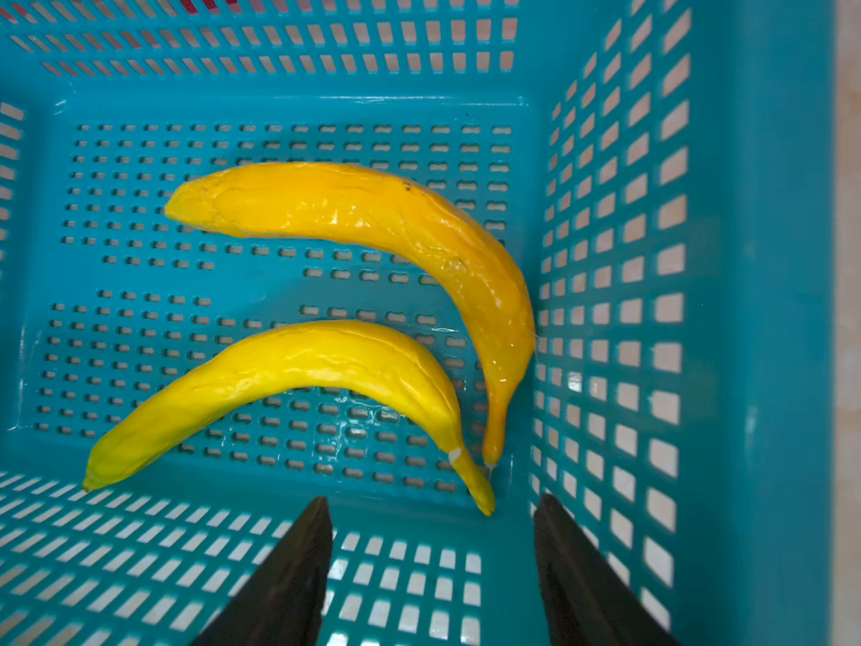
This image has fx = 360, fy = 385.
**Question:** How much do the fingers need to go left or right to get in line with the banana at column 356, row 355?
**Answer:** 1.3 inches left.

**Question:** What's the forward offset of the banana at column 356, row 355 from the fingertips along the tool axis?
**Answer:** 2.7 inches.

